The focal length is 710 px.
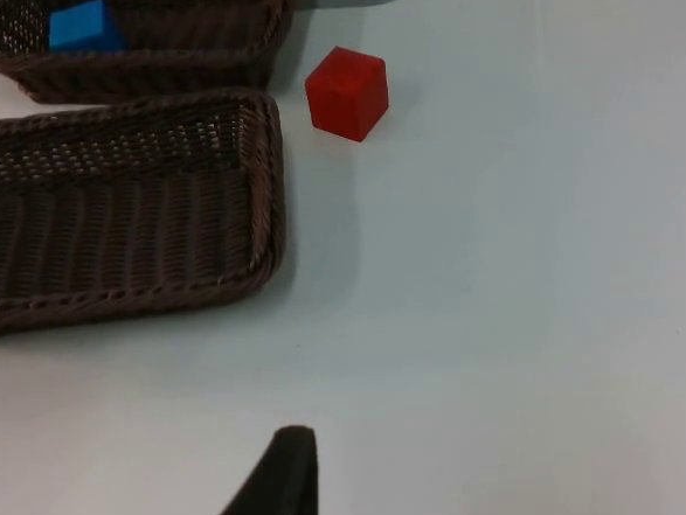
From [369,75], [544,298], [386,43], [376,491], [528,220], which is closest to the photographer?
[376,491]

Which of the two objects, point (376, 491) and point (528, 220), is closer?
point (376, 491)

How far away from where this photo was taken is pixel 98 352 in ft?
1.603

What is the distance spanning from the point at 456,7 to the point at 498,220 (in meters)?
0.278

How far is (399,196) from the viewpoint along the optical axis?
546 mm

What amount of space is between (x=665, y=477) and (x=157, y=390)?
1.011ft

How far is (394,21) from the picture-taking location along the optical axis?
27.38 inches

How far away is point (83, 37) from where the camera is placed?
62.0cm

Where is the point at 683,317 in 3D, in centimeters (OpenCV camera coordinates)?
(21.3, 3.8, 44.9)

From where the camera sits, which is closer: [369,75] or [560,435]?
[560,435]

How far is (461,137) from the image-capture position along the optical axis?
58.0 cm

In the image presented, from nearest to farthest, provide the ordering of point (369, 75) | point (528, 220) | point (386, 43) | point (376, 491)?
point (376, 491) → point (528, 220) → point (369, 75) → point (386, 43)

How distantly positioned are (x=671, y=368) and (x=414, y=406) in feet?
0.510

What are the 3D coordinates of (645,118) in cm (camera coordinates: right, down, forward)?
(23.8, -10.9, 56.7)

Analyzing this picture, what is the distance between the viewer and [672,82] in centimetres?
59.0

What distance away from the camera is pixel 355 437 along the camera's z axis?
1.394 ft

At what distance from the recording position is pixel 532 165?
1.806 ft

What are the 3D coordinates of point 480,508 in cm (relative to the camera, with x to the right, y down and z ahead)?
(7.6, 13.8, 38.9)

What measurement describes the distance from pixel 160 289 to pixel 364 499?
177 mm

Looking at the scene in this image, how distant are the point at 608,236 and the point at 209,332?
11.16 inches

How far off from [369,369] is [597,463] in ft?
0.472

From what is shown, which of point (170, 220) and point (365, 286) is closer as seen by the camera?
point (365, 286)

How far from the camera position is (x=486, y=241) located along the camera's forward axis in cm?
50.8
